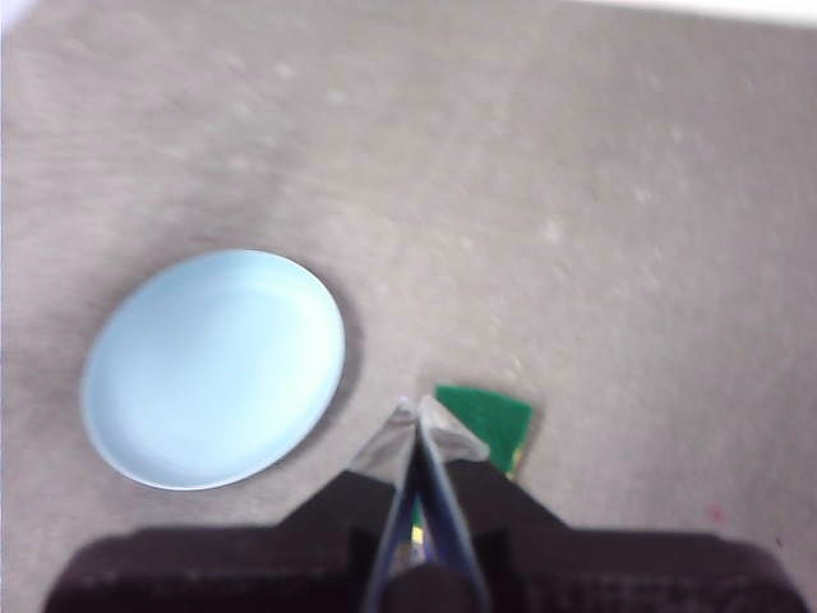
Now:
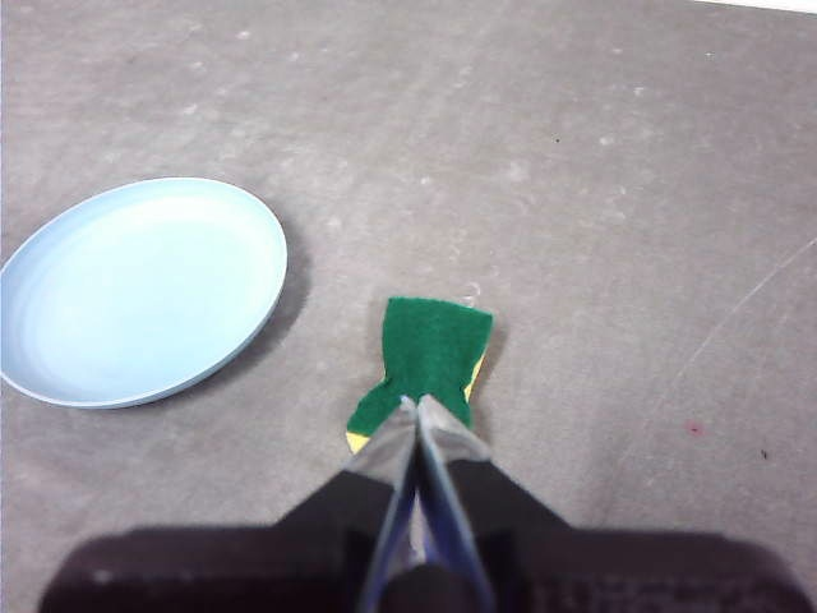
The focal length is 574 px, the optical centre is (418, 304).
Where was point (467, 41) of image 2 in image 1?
[505, 74]
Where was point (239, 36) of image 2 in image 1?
[281, 74]
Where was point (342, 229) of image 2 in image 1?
[390, 297]
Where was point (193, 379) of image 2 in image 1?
[269, 466]
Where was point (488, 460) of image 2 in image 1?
on the gripper
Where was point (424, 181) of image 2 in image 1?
[465, 243]
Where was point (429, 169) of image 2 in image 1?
[469, 228]
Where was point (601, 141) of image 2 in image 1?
[638, 195]
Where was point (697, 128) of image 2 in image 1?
[735, 179]
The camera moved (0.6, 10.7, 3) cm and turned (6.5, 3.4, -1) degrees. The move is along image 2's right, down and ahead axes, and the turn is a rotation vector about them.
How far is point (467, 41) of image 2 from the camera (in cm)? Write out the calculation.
Match in image 1: (505, 74)
Lens distortion: small
Without the rotation = (505, 74) rotated by (-6.5, -3.4, 1) degrees = (471, 149)
Shift in y = 149 - 41 = 108 px
Pixels from centre = 149 - 304 = -155 px
Depth = (focal length * move down - pixels from centre * move ahead) / shift = (574 * 10.7 - (-155) * 3) / 108 = (6141.8 - (-465)) / 108 = 6606.8 / 108 = 61.2 cm
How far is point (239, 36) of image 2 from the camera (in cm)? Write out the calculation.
Match in image 1: (281, 74)
Lens distortion: small
Without the rotation = (281, 74) rotated by (-6.5, -3.4, 1) degrees = (254, 141)
Shift in y = 141 - 36 = 105 px
Pixels from centre = 141 - 304 = -163 px
Depth = (focal length * move down - pixels from centre * move ahead) / shift = (574 * 10.7 - (-163) * 3) / 105 = (6141.8 - (-489)) / 105 = 6630.8 / 105 = 63.2 cm
